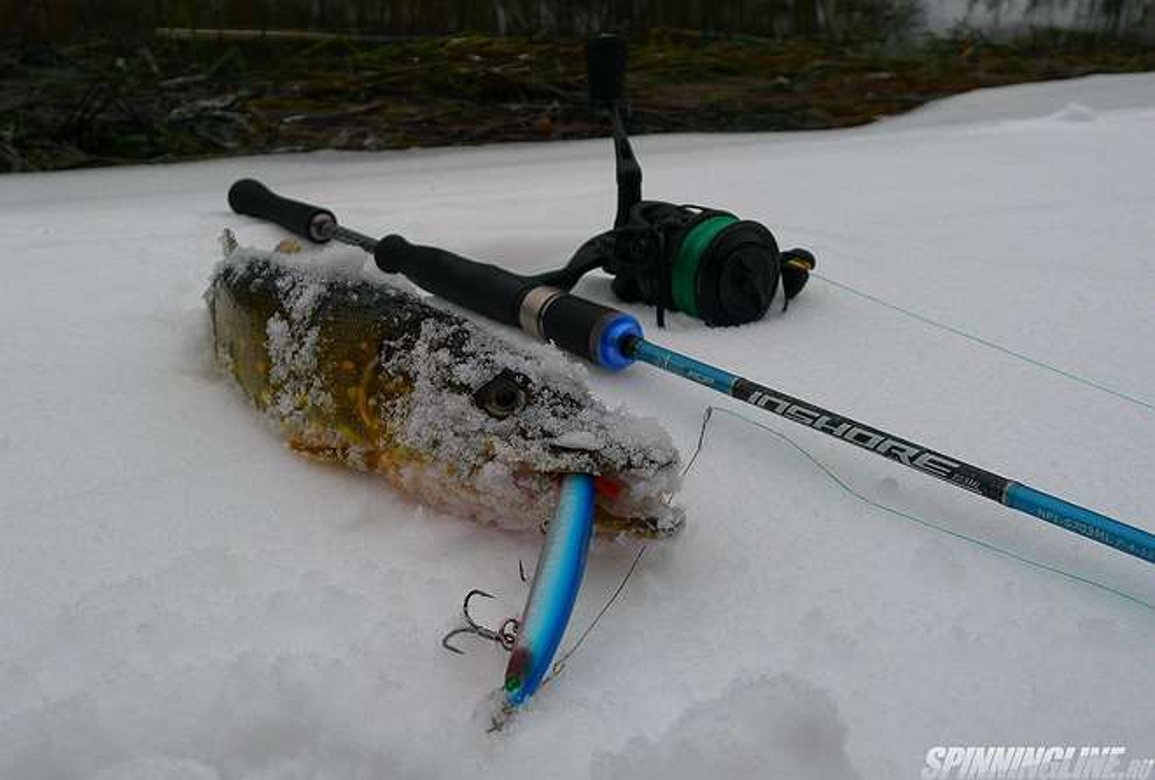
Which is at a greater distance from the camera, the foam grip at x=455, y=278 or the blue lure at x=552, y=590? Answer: Looks like the foam grip.
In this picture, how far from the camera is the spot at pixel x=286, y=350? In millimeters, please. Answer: Looks like 492 mm.
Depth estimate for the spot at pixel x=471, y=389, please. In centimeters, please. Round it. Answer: It's about 44 cm away.
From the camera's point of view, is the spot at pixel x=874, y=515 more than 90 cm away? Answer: No.
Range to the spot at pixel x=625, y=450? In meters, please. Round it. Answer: That's 0.41 m.
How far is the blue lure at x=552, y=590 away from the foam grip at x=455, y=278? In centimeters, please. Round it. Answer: About 27 cm.
